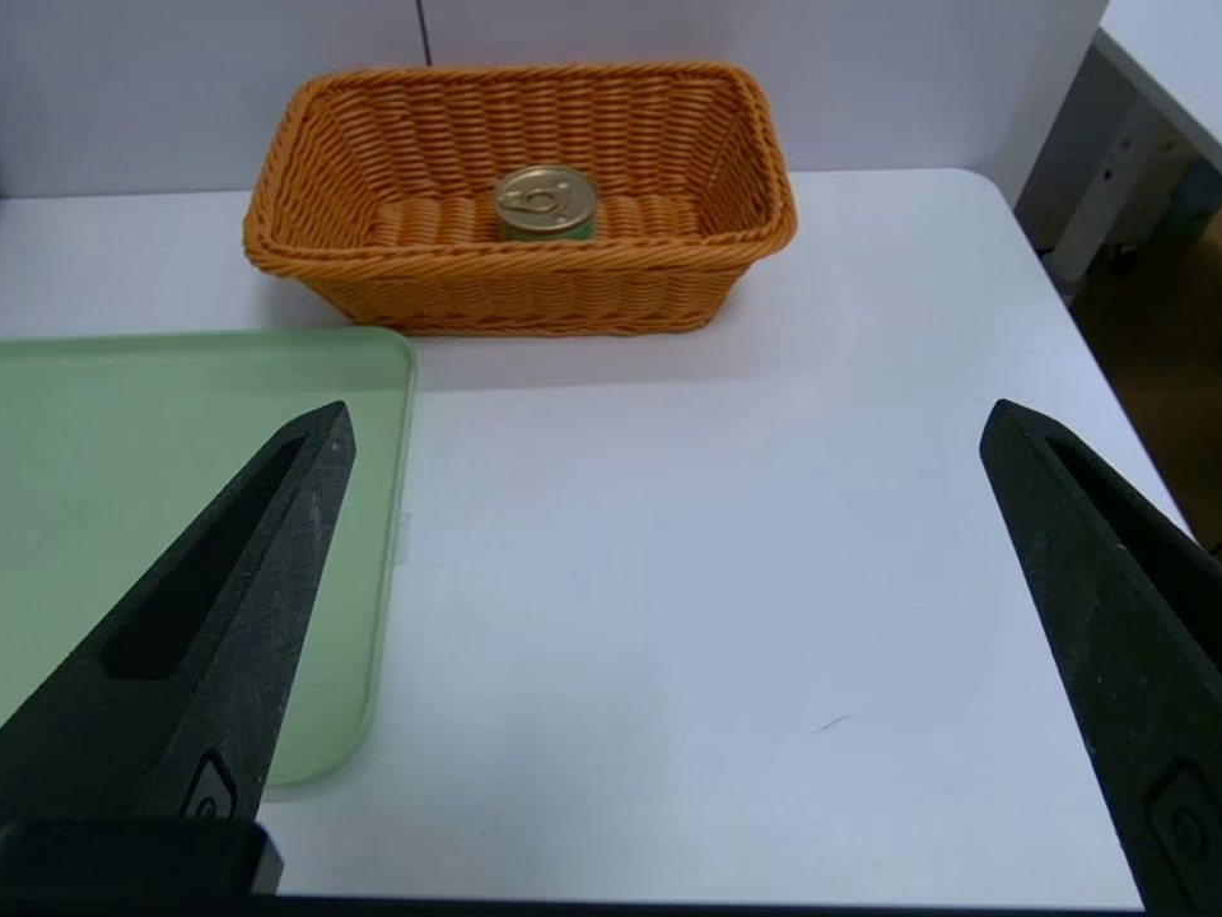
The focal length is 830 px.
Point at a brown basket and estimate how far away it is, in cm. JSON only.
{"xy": [397, 144], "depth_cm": 54.7}
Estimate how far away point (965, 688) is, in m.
0.363
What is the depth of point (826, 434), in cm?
44.9
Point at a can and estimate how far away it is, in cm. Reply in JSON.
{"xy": [544, 195], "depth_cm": 50.7}
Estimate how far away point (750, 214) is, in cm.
46.7
